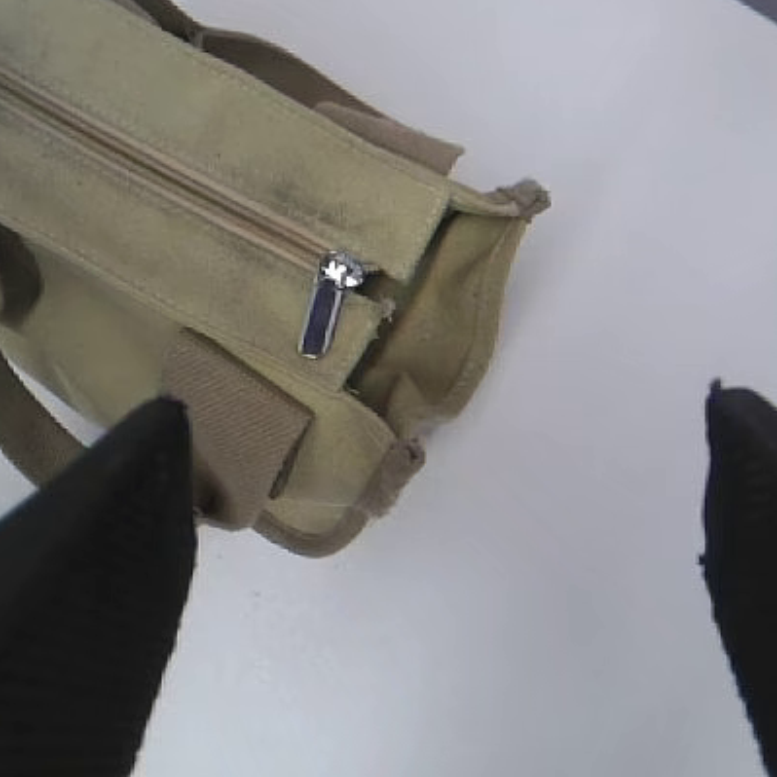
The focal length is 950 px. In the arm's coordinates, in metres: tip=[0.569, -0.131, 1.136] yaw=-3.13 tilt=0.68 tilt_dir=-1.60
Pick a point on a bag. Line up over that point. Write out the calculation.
Bag: at (88, 213)
Going straight down, the gripper lands at: (413, 511)
Error right in the image ≈ -0.109 m
Error up in the image ≈ 0.094 m
Image right, in the arm's axes = (cos(yaw), sin(yaw)) = (cos(-3.13), sin(-3.13)) = (-1.000, -0.012)
Image up, in the arm's axes = (-sin(yaw), cos(yaw)) = (0.012, -1.000)
Move = error right × image right + error up × image up = -0.109 × (-1.000, -0.012) + 0.094 × (0.012, -1.000) = (0.110, -0.093) m
Target = tip + move = (0.569, -0.131) + (0.110, -0.093) = (0.679, -0.224) m
Distance to move = √(0.110² + (-0.093)²) = 0.144 m
Lined up before the move (within 0.02 m)? 0.144 ≥ 0.02, so no
